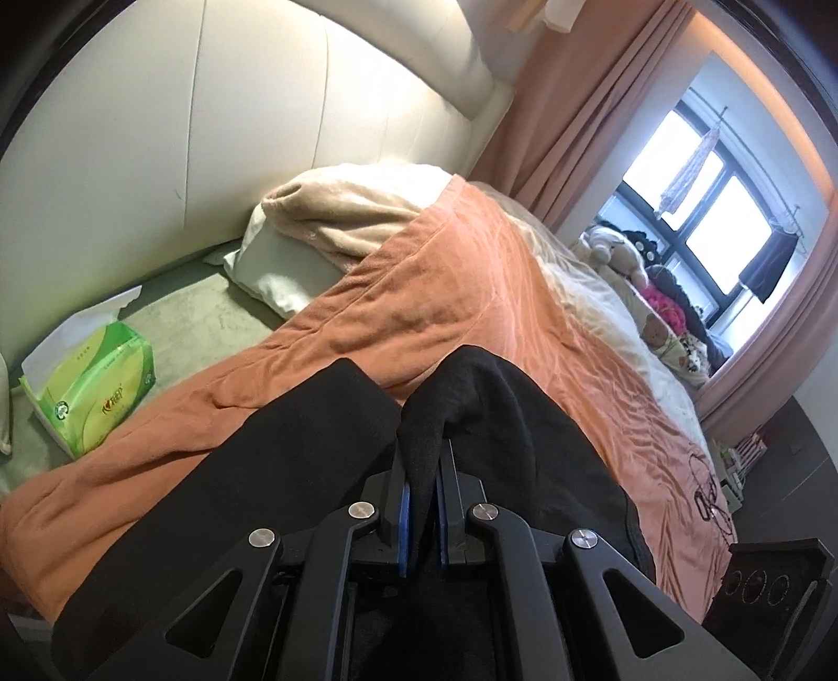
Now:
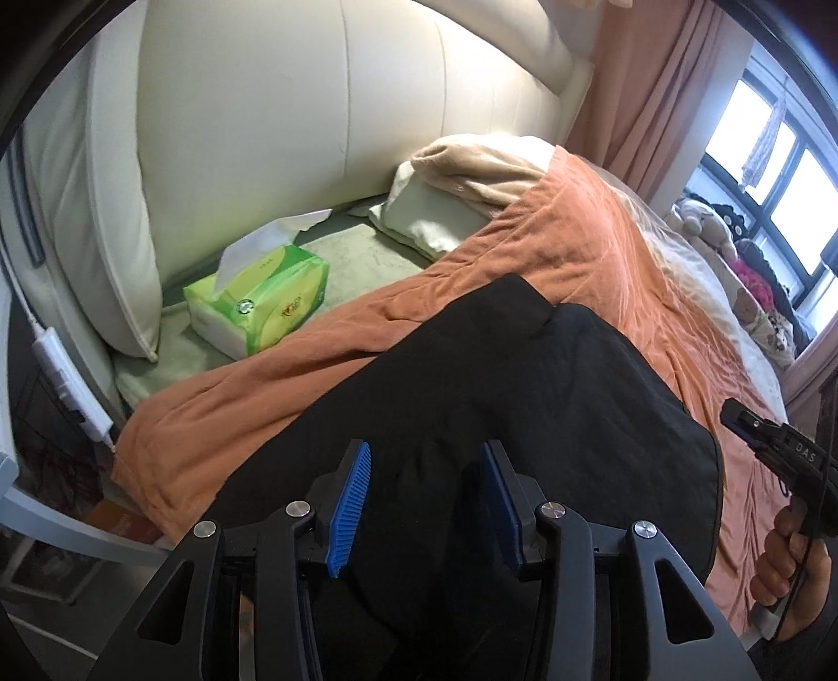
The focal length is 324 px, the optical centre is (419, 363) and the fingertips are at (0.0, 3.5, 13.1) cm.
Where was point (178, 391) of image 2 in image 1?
[28, 491]
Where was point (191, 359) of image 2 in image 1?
[37, 451]
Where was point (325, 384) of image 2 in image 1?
[153, 491]
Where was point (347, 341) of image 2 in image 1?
[166, 442]
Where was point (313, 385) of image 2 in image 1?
[137, 493]
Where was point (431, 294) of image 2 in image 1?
[265, 372]
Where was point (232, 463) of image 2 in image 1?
[80, 573]
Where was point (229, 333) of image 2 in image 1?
[56, 434]
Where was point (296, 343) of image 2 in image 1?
[116, 446]
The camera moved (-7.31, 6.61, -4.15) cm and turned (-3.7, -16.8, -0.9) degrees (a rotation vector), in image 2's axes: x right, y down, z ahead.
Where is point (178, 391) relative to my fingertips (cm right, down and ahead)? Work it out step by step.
Same point in image 1: (28, 491)
Lens distortion: too large to triangulate
Depth by eye ~ 21.3 cm
Right of the camera ~ -20.0 cm
Down from the camera ~ 2.3 cm
Offset = (right, down, depth) - fingertips = (-20.0, 2.3, 21.3) - (0.0, 3.5, 13.1) = (-20.0, -1.2, 8.2) cm
Between the fingers? no
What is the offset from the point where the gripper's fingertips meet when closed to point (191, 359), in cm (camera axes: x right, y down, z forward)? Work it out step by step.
Same point in image 1: (37, 451)
Lens distortion: too large to triangulate
Depth by eye ~ 25.0 cm
Right of the camera ~ -21.4 cm
Down from the camera ~ -0.4 cm
Offset = (right, down, depth) - fingertips = (-21.4, -0.4, 25.0) - (0.0, 3.5, 13.1) = (-21.4, -3.9, 11.9) cm
Between the fingers? no
